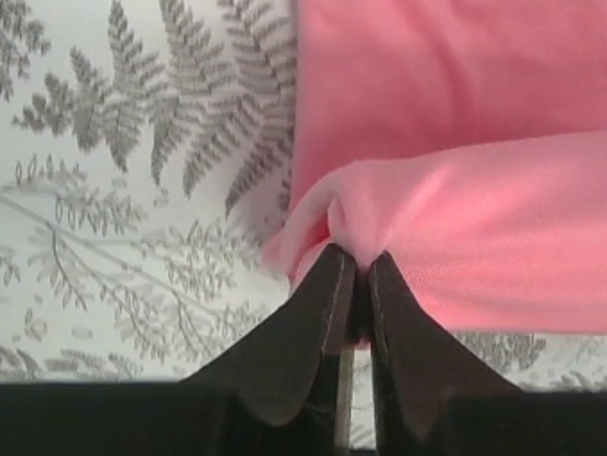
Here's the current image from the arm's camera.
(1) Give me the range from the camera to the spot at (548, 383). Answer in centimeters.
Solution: 39.5 centimeters
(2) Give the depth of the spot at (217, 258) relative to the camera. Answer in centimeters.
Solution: 29.0 centimeters
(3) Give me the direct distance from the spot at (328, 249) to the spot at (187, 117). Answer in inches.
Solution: 5.0 inches
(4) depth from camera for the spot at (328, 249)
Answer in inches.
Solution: 5.6 inches
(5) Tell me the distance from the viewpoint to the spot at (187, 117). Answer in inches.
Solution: 9.9 inches
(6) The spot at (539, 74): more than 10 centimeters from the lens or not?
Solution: yep
